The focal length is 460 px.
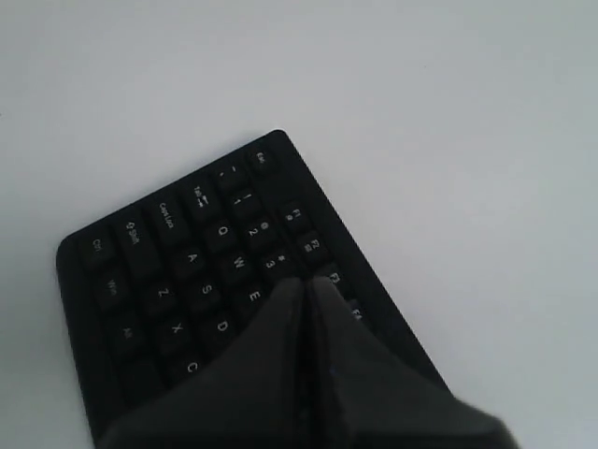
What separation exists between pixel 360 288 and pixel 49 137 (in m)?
0.213

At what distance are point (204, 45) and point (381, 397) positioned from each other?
29.2 cm

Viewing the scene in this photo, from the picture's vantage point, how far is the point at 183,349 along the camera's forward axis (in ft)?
0.686

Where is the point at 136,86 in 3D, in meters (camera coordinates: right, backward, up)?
(-0.104, -0.300, 0.077)

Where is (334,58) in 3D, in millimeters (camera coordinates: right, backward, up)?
(24, -300, 96)

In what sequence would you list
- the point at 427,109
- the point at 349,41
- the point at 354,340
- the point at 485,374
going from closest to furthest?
the point at 354,340 < the point at 485,374 < the point at 427,109 < the point at 349,41

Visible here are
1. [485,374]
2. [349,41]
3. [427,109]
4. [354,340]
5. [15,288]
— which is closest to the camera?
[354,340]

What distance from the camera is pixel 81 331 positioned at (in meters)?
0.221

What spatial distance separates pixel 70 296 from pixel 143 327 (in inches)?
1.76

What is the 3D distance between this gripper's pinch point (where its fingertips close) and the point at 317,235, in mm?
107

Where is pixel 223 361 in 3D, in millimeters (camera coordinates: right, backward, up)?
(-12, -75, -25)

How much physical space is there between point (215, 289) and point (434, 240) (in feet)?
0.382

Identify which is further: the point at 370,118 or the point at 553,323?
the point at 370,118

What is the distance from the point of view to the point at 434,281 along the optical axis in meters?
0.235

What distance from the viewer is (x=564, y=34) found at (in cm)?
29.6

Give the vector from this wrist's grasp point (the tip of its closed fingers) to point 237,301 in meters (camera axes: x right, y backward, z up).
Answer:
(-0.030, -0.095, -0.011)

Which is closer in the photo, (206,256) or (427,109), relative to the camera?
(206,256)

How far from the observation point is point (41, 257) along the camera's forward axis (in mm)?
253

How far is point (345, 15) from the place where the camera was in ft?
1.035

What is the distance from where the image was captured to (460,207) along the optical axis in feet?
0.823

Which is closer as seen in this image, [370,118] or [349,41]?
[370,118]

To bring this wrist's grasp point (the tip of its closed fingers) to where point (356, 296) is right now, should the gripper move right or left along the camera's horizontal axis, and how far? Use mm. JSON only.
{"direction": "right", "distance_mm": 25}

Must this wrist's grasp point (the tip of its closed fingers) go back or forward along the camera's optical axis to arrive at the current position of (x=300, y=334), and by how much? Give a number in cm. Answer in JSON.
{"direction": "back", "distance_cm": 2.4}

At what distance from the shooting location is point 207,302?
0.216m

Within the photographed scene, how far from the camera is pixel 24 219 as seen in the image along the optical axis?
0.866ft

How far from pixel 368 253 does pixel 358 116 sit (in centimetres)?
8.7

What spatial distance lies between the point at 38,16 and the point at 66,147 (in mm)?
120
